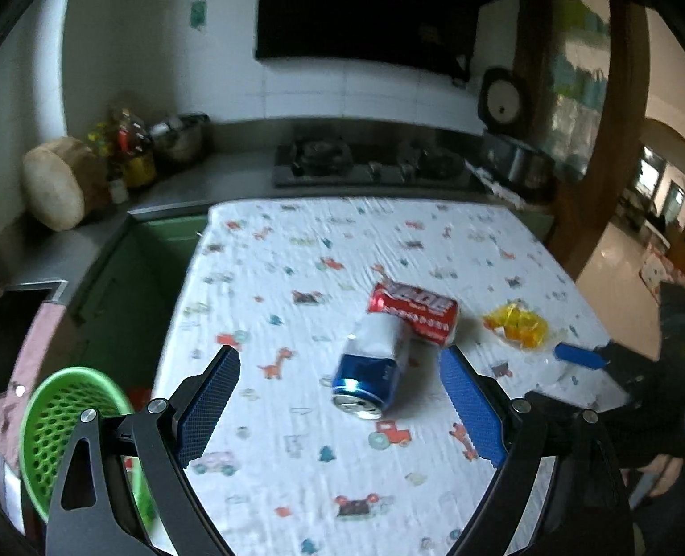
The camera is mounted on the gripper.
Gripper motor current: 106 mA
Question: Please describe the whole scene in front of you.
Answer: You are in a kitchen, facing a table covered with a patterned cloth that holds a can, a red item with white lettering and a crinkly yellow packet. Behind it is a counter with a gas stove, pots and bottles, and a perforated basket sits to the left. Gripper jaws reach in from the bottom of the view, and another gripper is visible on the right.

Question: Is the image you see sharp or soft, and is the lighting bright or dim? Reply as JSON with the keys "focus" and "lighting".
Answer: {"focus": "soft", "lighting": "dim"}

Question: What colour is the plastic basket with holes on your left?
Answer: Bright green

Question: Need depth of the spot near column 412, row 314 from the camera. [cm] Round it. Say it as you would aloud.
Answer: thirty-two centimetres

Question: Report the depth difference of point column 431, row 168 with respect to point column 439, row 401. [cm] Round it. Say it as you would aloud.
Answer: sixty-two centimetres

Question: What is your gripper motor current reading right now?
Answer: 106 mA

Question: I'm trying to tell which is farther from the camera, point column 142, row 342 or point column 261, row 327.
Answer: point column 142, row 342

